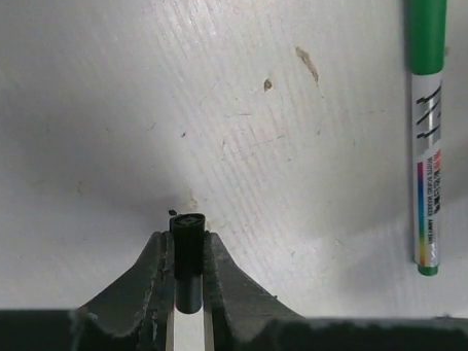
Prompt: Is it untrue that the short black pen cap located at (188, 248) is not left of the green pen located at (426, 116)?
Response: Yes

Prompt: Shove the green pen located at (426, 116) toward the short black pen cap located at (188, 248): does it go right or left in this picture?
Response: Left

